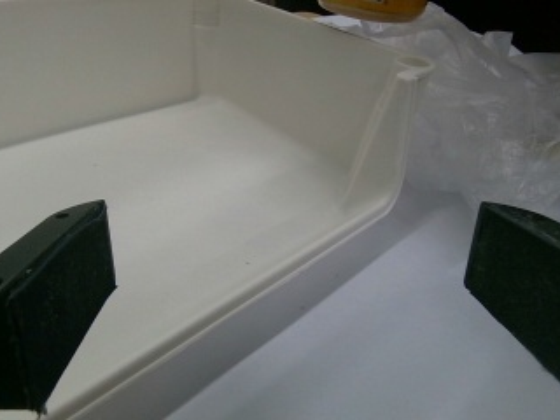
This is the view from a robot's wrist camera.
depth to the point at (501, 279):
9 cm
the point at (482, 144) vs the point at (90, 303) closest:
The point at (90, 303)
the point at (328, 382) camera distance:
15 cm
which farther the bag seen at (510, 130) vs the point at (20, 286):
The bag seen at (510, 130)
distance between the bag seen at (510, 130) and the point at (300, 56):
14 cm
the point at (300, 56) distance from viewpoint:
24 cm
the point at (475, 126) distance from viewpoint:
25 cm
